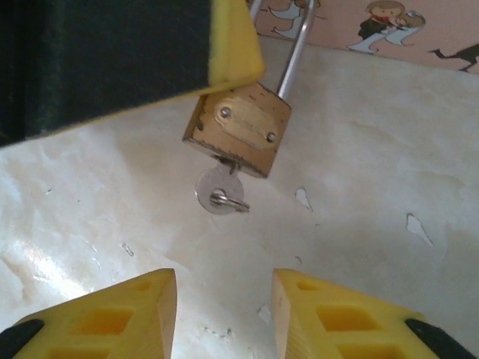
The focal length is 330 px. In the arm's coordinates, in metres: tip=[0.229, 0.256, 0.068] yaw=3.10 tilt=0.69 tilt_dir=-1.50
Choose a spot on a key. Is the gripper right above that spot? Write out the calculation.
Key: at (220, 190)
Spot straight below the gripper: (235, 268)
Error right in the picture ≈ -0.001 m
Error up in the picture ≈ 0.028 m
Picture right, in the arm's axes = (cos(yaw), sin(yaw)) = (cos(3.10), sin(3.10)) = (-0.999, 0.042)
Picture up, in the arm's axes = (-sin(yaw), cos(yaw)) = (-0.042, -0.999)
Move = error right * picture right + error up * picture up = -0.001 * (-0.999, 0.042) + 0.028 * (-0.042, -0.999) = (0.000, -0.028) m
New position = tip + move = (0.229, 0.256) + (0.000, -0.028) = (0.229, 0.228) m
Distance to move = sqrt(0.000^2 + (-0.028)^2) = 0.028 m
Lined up (within 0.02 m)? 0.028 >= 0.02, so no
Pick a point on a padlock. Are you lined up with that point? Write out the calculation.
Padlock: at (237, 128)
Spot straight below the gripper: (235, 268)
Error right in the picture ≈ 0.005 m
Error up in the picture ≈ 0.045 m
Picture right, in the arm's axes = (cos(yaw), sin(yaw)) = (cos(3.10), sin(3.10)) = (-0.999, 0.042)
Picture up, in the arm's axes = (-sin(yaw), cos(yaw)) = (-0.042, -0.999)
Move = error right * picture right + error up * picture up = 0.005 * (-0.999, 0.042) + 0.045 * (-0.042, -0.999) = (-0.007, -0.045) m
New position = tip + move = (0.229, 0.256) + (-0.007, -0.045) = (0.222, 0.211) m
Distance to move = sqrt((-0.007)^2 + (-0.045)^2) = 0.046 m
Lined up (within 0.02 m)? 0.046 >= 0.02, so no
